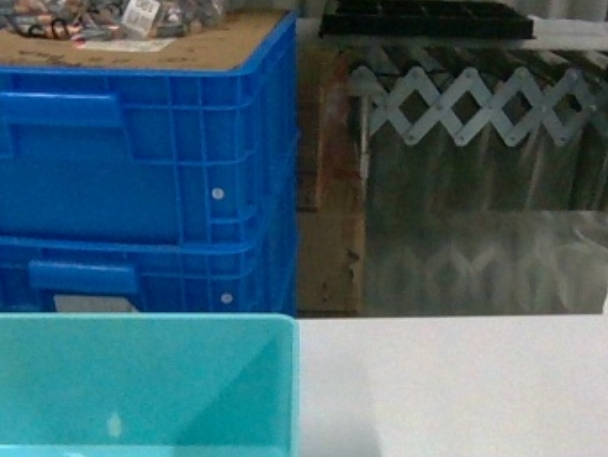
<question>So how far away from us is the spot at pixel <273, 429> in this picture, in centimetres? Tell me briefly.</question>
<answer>Close to 46.9 centimeters.</answer>
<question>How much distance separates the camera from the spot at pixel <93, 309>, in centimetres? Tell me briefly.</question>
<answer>71.3 centimeters.</answer>
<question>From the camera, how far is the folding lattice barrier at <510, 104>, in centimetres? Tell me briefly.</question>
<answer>Roughly 159.0 centimeters.</answer>
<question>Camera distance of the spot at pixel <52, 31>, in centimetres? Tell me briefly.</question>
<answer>About 80.5 centimeters.</answer>
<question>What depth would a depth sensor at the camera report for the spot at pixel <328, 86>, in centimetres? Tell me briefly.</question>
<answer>About 109.0 centimeters from the camera.</answer>
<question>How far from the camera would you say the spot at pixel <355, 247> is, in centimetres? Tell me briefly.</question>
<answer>The depth is 113.2 centimeters.</answer>
